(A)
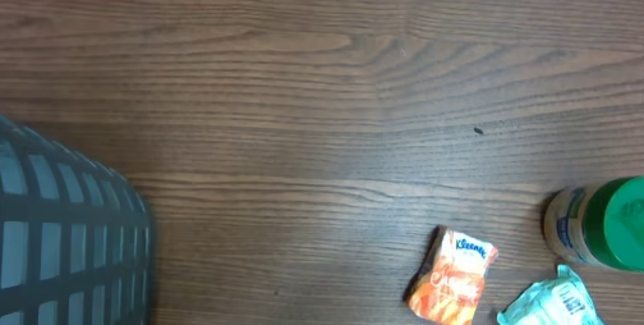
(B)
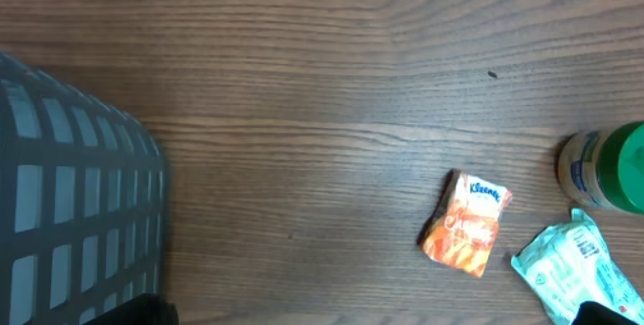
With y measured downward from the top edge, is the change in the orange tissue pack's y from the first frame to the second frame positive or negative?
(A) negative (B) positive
A
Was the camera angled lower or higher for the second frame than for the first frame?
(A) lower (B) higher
A
